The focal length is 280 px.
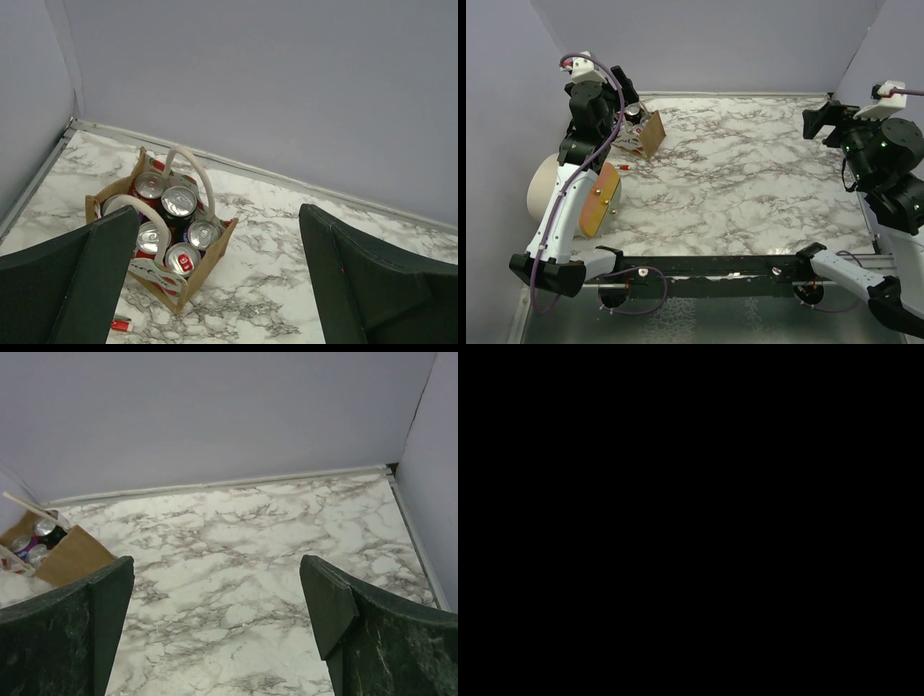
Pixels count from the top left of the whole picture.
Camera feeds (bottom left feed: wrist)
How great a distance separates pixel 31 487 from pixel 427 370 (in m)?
1.143

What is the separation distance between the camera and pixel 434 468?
1.945ft

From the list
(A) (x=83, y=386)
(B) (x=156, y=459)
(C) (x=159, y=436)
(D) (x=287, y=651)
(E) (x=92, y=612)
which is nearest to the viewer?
(E) (x=92, y=612)

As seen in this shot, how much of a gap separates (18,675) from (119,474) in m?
0.866

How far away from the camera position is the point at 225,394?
63.6cm

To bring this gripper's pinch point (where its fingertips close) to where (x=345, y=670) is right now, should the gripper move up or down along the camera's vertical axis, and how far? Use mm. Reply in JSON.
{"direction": "down", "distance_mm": 32}

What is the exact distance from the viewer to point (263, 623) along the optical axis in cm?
58.4

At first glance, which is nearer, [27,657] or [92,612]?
[27,657]

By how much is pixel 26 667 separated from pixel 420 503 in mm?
772

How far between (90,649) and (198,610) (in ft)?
1.797

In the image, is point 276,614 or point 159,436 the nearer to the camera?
point 276,614

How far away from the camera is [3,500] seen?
0.871 m

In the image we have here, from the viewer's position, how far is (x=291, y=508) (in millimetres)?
743

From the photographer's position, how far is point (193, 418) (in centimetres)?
69.2

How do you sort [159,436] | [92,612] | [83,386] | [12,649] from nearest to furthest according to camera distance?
1. [12,649]
2. [92,612]
3. [83,386]
4. [159,436]

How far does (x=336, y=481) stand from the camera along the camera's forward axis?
2.515 feet

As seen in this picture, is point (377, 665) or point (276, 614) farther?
point (276, 614)

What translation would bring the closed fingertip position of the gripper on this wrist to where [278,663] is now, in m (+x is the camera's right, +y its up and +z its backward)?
(0.099, -0.245, -0.385)

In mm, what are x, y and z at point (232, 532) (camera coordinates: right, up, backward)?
(5, -20, -733)

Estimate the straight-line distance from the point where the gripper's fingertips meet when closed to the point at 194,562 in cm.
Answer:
56.6

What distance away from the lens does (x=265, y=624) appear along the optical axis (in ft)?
1.907

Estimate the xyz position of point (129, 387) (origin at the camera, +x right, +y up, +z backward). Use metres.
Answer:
(-0.230, 0.313, -0.636)

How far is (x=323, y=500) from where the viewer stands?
737 millimetres

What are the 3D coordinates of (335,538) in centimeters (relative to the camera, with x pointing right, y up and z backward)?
(24.8, -3.2, -66.5)

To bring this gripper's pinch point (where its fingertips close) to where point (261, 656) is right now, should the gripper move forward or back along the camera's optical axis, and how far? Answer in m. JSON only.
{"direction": "forward", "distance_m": 0.398}

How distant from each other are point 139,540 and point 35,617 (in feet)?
2.419

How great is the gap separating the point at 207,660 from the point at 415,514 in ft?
1.881
